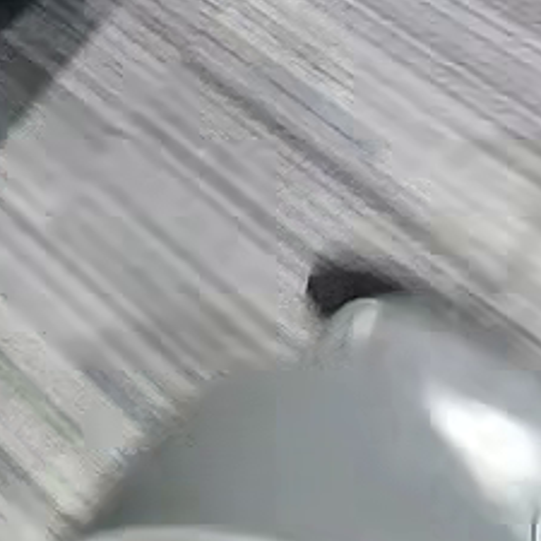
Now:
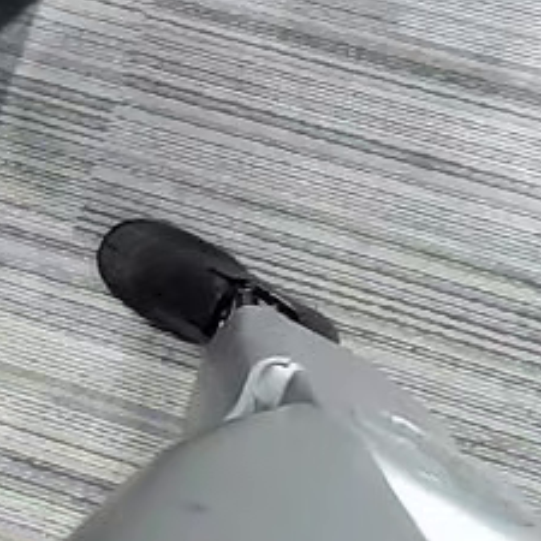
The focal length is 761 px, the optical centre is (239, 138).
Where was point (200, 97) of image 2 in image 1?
[215, 178]
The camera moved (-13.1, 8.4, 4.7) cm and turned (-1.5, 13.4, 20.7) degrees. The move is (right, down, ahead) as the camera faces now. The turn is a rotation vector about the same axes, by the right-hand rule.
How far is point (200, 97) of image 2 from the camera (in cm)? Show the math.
In image 1: (215, 178)
Lens distortion: small
Without the rotation = (215, 178) rotated by (1.5, -13.4, -20.7) degrees = (49, 198)
Parallax in x = 49 - 200 = -151 px
Pixels from centre = 49 - 239 = -190 px
Depth = (focal length * move right - pixels from centre * move ahead) / parallax = (761 * (-13.1) - (-190) * 4.7) / (-151) = (-9969.1 - (-893)) / (-151) = -9076.1 / (-151) = 60.1 cm
